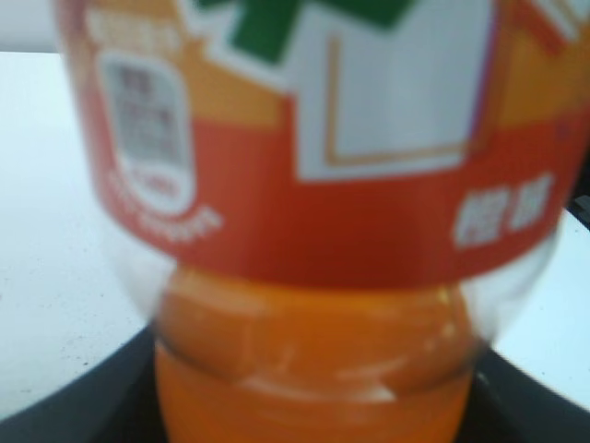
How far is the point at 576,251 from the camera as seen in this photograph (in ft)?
0.726

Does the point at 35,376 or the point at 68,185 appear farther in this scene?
the point at 68,185

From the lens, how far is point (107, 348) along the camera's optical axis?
0.158 m

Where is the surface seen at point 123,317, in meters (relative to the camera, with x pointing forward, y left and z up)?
(0.170, 0.064, -0.041)

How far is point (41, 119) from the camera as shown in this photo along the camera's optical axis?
318 mm

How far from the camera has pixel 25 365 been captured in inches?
5.93

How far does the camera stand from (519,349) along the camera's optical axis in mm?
169

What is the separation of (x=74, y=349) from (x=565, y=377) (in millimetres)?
170

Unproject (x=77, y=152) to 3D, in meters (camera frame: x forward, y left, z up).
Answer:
(0.281, 0.133, 0.033)

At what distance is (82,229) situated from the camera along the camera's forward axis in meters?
0.215

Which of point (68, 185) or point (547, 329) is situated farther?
point (68, 185)

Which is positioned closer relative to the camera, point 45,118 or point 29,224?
point 29,224

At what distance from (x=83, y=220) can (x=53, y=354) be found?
0.082 m

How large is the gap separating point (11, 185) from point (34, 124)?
0.084 meters

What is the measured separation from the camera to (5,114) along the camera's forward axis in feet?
1.056

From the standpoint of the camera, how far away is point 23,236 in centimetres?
20.8

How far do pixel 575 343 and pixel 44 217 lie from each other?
237mm

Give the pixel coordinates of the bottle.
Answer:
(323, 232)
